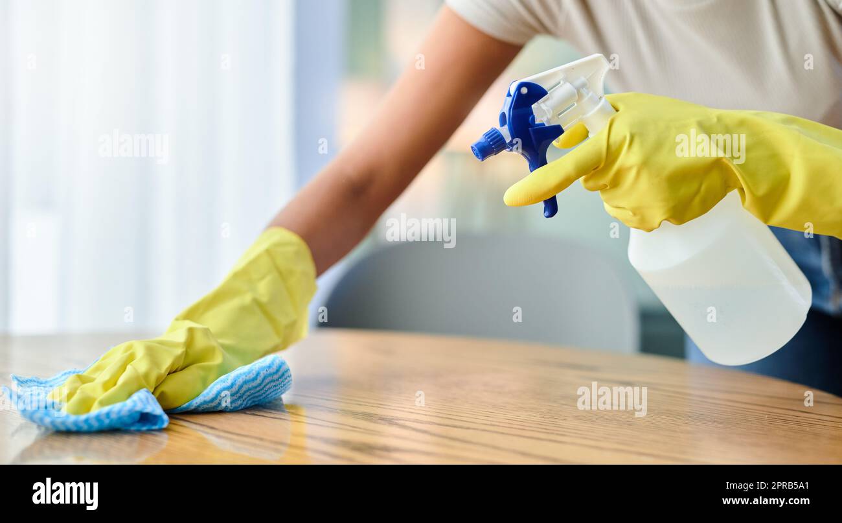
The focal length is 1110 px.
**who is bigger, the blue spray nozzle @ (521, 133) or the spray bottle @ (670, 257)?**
The spray bottle.

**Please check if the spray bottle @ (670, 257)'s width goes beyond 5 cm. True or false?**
True.

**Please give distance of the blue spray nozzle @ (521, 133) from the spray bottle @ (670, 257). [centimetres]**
Approximately 14.9 cm.

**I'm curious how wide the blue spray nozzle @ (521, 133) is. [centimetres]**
Approximately 5.7 cm.

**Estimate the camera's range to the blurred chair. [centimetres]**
Approximately 150.6 cm.

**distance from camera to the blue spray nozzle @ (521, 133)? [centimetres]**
Approximately 70.3 cm.

